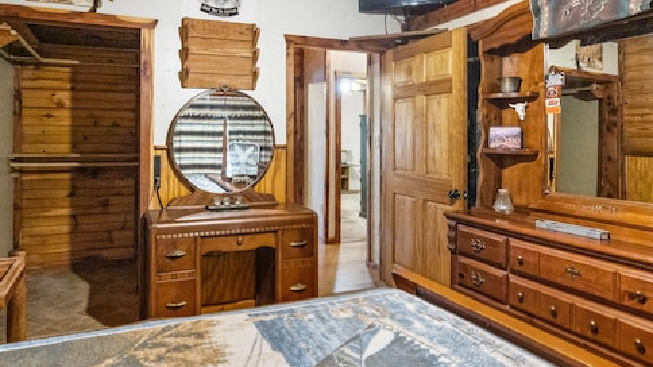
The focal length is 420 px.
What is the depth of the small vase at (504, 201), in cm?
264.1
